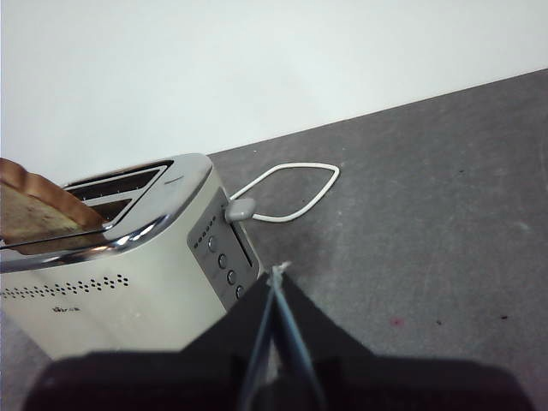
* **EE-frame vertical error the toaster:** Down 9.5 centimeters
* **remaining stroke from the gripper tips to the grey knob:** 22.2 centimeters
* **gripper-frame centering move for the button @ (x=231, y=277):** Left 4.6 centimeters, then down 12.4 centimeters
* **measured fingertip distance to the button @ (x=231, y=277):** 23.9 centimeters
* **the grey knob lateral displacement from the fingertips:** Left 3.7 centimeters
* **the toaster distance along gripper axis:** 14.7 centimeters
